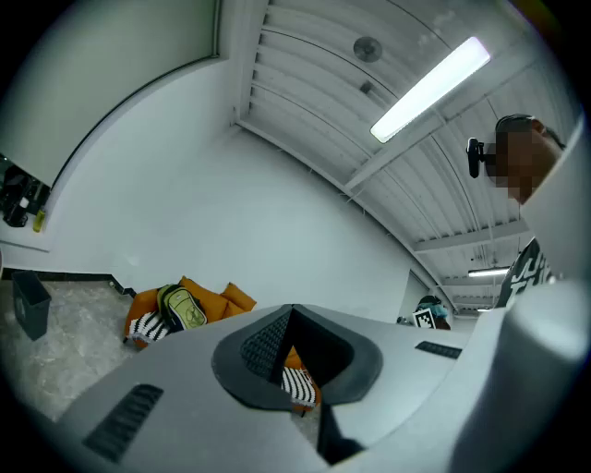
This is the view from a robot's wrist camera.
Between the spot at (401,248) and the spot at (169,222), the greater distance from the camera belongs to the spot at (401,248).
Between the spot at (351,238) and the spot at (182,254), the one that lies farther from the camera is the spot at (351,238).
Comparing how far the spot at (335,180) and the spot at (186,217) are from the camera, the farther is the spot at (335,180).
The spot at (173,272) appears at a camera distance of 1.2 m.
